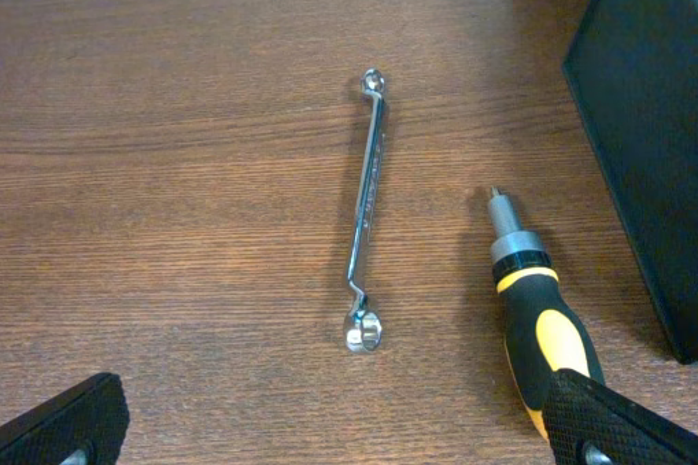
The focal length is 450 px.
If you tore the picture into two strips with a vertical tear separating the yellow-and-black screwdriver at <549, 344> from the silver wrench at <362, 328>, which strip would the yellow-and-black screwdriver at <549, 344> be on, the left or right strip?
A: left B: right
B: right
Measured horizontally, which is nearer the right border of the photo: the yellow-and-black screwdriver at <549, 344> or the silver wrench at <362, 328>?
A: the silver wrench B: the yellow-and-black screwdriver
B: the yellow-and-black screwdriver
